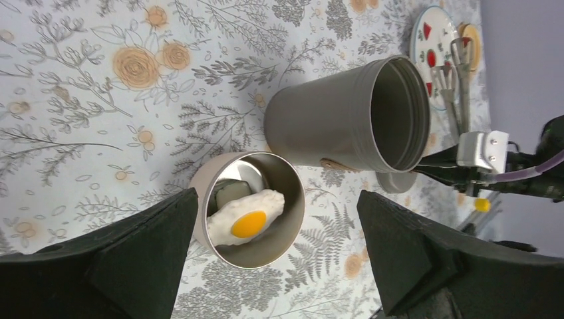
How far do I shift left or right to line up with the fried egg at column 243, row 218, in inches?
left 1.5 in
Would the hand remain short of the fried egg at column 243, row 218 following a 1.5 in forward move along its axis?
yes
